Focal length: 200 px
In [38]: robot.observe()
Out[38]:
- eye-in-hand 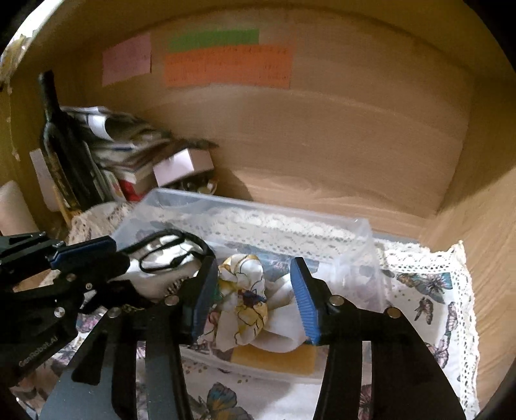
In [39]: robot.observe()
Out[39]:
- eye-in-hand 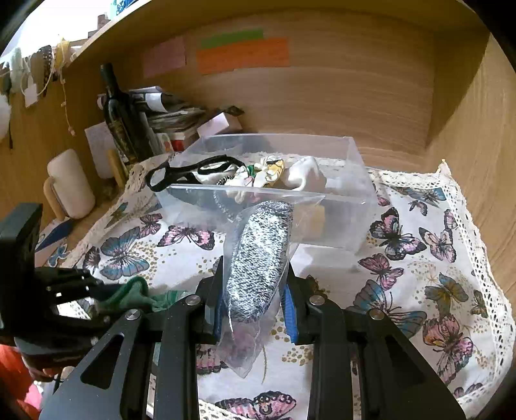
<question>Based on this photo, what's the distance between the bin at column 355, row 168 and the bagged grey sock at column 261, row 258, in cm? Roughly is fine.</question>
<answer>20</answer>
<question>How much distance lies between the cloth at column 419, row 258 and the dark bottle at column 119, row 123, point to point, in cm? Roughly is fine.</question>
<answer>51</answer>
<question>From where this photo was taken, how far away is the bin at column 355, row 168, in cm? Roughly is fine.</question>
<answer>23</answer>
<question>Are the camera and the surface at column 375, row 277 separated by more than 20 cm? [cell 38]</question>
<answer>No.</answer>
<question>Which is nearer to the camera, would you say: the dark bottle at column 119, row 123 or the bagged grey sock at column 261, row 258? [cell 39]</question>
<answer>bagged grey sock</answer>
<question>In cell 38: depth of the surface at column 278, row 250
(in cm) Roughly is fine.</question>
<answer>25</answer>
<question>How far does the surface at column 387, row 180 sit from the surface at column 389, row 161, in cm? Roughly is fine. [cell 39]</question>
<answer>11</answer>
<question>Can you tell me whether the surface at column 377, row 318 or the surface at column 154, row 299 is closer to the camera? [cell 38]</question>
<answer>surface at column 377, row 318</answer>
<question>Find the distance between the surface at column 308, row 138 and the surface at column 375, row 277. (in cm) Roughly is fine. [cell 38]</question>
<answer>21</answer>
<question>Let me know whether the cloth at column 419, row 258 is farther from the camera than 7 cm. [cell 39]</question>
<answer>Yes.</answer>
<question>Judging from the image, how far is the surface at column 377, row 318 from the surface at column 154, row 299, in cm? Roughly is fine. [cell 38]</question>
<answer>16</answer>
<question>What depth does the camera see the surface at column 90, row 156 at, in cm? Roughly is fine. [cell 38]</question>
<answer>21</answer>
